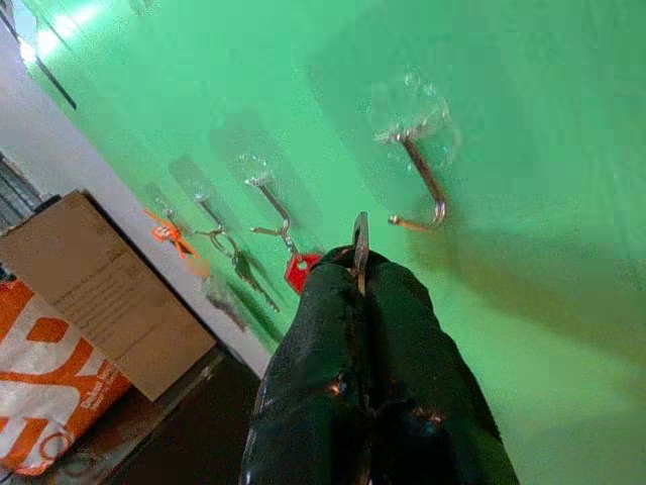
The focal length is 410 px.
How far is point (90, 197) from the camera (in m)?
0.735
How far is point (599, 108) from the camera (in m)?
0.069
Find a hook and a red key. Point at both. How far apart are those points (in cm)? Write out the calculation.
Hook: at (256, 182), depth ~ 18.1 cm
Red key: at (299, 267), depth ~ 18.6 cm
Difference in the image plane ~ 4.2 cm
Depth difference = 18.6 - 18.1 = 0.5 cm
Total distance = sqrt(difference in the image plane**2 + depth difference**2) = sqrt(4.2**2 + 0.5**2) = 4.2 cm
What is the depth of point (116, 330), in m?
0.760
